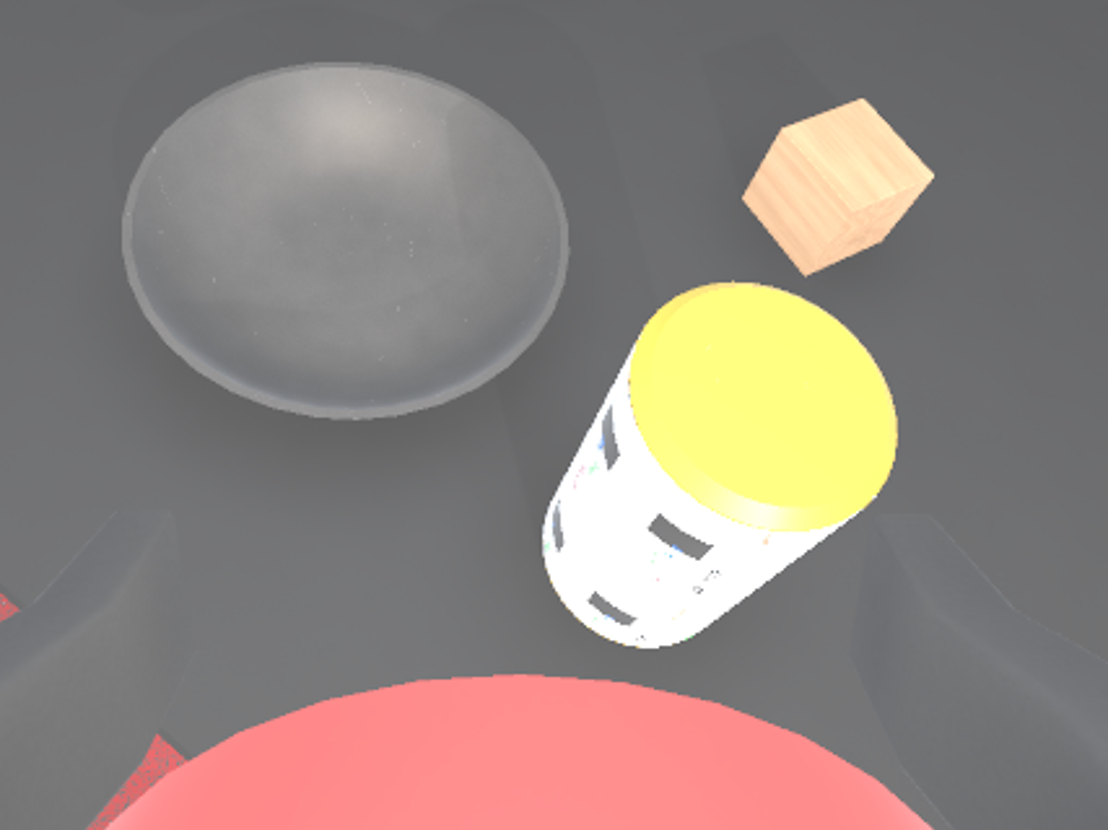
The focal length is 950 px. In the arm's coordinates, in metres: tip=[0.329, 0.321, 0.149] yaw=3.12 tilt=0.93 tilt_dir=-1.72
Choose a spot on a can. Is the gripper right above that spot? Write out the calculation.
Can: pixel (717, 462)
Going straight down, the gripper lands at: (419, 763)
Offset right in the image: about 0.055 m
Offset up in the image: about 0.048 m
Image right, in the arm's axes = (cos(yaw), sin(yaw)) = (cos(3.12), sin(3.12)) = (-1.000, 0.022)
Image up, in the arm's axes = (-sin(yaw), cos(yaw)) = (-0.022, -1.000)
Move = offset right * image right + offset up * image up = 0.055 * (-1.000, 0.022) + 0.048 * (-0.022, -1.000) = (-0.056, -0.047) m
New position = tip + move = (0.329, 0.321) + (-0.056, -0.047) = (0.273, 0.274) m
Distance to move = sqrt((-0.056)^2 + (-0.047)^2) = 0.073 m
Lined up (within 0.02 m)? 0.073 >= 0.02, so no
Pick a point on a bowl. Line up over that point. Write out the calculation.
Bowl: pixel (346, 239)
Going straight down, the gripper lands at: (419, 763)
Offset right in the image: about -0.039 m
Offset up in the image: about 0.184 m
Image right, in the arm's axes = (cos(yaw), sin(yaw)) = (cos(3.12), sin(3.12)) = (-1.000, 0.022)
Image up, in the arm's axes = (-sin(yaw), cos(yaw)) = (-0.022, -1.000)
Move = offset right * image right + offset up * image up = -0.039 * (-1.000, 0.022) + 0.184 * (-0.022, -1.000) = (0.035, -0.185) m
New position = tip + move = (0.329, 0.321) + (0.035, -0.185) = (0.364, 0.136) m
Distance to move = sqrt(0.035^2 + (-0.185)^2) = 0.188 m
Lined up before moving (within 0.02 m)? 0.188 >= 0.02, so no
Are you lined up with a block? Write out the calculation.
Block: pixel (834, 185)
Going straight down, the gripper lands at: (419, 763)
Offset right in the image: about 0.146 m
Offset up in the image: about 0.202 m
Image right, in the arm's axes = (cos(yaw), sin(yaw)) = (cos(3.12), sin(3.12)) = (-1.000, 0.022)
Image up, in the arm's axes = (-sin(yaw), cos(yaw)) = (-0.022, -1.000)
Move = offset right * image right + offset up * image up = 0.146 * (-1.000, 0.022) + 0.202 * (-0.022, -1.000) = (-0.150, -0.199) m
New position = tip + move = (0.329, 0.321) + (-0.150, -0.199) = (0.179, 0.122) m
Distance to move = sqrt((-0.150)^2 + (-0.199)^2) = 0.249 m
Lined up (within 0.02 m)? 0.249 >= 0.02, so no
